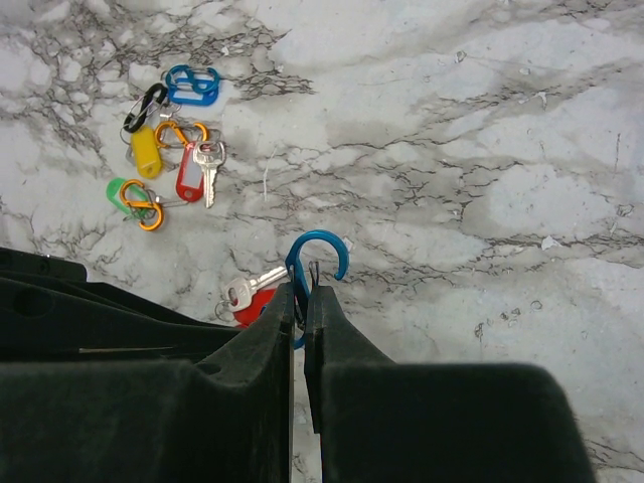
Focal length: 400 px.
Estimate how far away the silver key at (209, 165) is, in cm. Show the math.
True size ≈ 5.3 cm
Edge pixels: (209, 141), (209, 206)
Size in the image = 206 − 141 = 65 px
Depth = focal length × true size / size in the image = 400 × 5.3 / 65 = 32.6 cm
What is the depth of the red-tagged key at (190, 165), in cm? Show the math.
True size ≈ 4.7 cm
Edge pixels: (190, 143), (190, 201)
Size in the image = 201 − 143 = 58 px
Depth = focal length × true size / size in the image = 400 × 4.7 / 58 = 32.4 cm
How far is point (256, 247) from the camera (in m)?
0.294
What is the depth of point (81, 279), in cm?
16.8
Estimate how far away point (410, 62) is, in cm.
27.1
